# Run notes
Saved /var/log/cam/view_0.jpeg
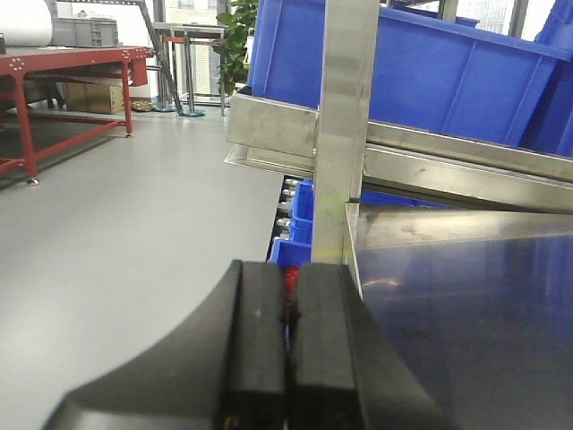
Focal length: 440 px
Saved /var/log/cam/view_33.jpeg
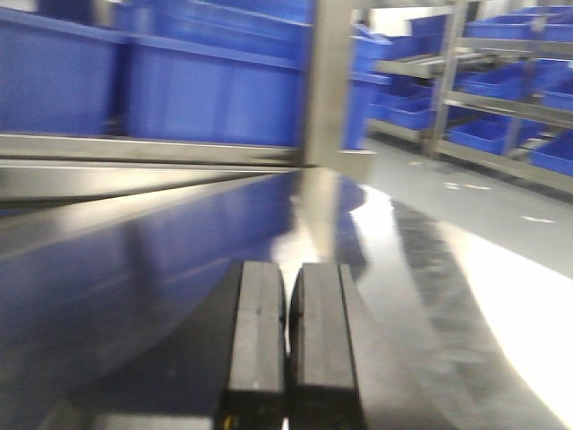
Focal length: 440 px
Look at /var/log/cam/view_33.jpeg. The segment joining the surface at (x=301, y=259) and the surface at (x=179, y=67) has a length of 37.9 centimetres.
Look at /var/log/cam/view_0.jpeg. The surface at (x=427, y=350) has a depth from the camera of 29.8 centimetres.
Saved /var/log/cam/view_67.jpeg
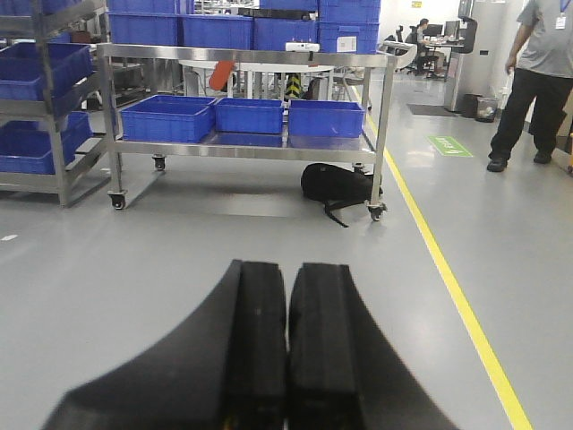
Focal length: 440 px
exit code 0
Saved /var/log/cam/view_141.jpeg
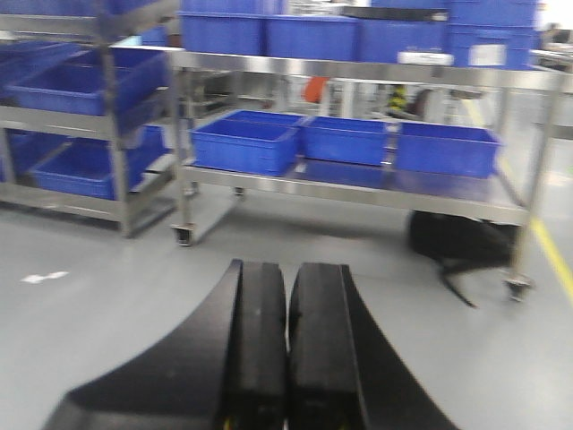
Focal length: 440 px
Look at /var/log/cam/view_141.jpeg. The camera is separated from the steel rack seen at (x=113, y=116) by 191.0 centimetres.
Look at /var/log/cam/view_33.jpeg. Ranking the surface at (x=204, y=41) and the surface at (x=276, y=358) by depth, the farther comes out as the surface at (x=204, y=41).
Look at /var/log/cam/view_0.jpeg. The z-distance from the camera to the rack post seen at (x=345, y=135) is 57.1 centimetres.
